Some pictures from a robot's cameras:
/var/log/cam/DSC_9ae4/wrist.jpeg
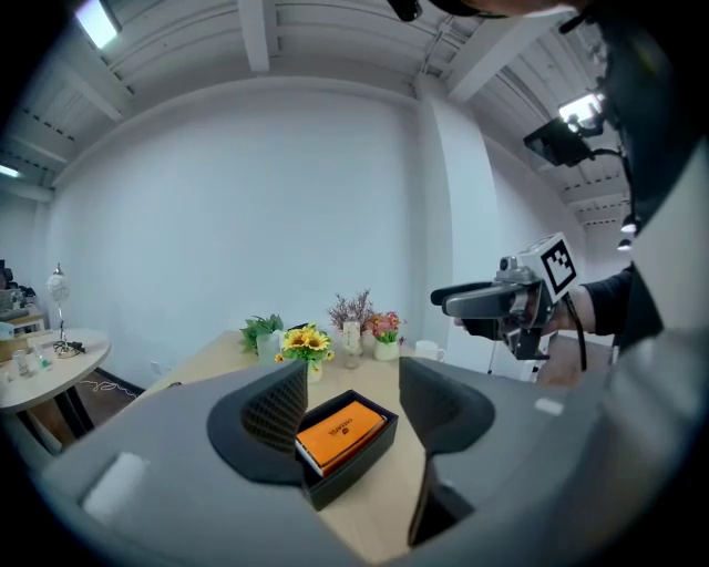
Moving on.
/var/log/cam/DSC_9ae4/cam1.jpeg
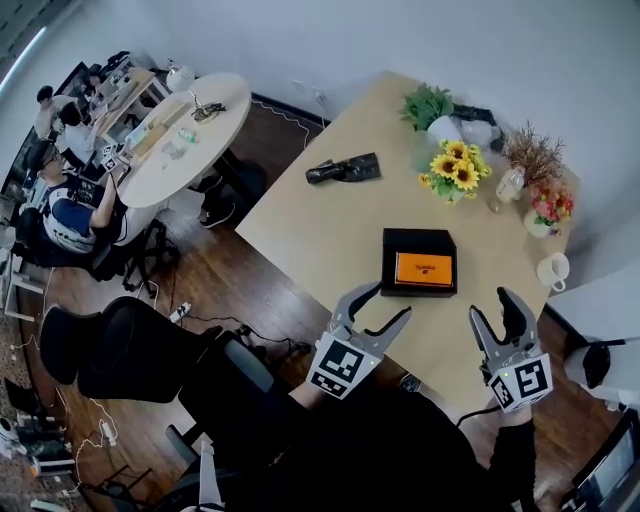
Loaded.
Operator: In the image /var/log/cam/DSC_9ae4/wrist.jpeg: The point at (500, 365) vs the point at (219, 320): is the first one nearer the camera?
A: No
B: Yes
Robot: A
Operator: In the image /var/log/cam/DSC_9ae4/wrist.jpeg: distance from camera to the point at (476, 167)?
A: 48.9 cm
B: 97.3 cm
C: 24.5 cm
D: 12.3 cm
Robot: B
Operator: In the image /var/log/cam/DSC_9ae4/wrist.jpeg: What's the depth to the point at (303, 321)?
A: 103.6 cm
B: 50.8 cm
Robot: A
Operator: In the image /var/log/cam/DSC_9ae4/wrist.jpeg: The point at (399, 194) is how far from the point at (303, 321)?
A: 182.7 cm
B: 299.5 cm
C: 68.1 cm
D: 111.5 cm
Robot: D
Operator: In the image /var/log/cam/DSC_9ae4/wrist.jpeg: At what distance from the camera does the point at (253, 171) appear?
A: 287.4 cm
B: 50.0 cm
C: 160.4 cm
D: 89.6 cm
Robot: D
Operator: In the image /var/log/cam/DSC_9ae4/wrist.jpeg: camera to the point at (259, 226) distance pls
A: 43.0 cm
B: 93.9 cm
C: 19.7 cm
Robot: B
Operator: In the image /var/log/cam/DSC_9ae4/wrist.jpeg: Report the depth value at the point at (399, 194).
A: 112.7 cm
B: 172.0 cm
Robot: A
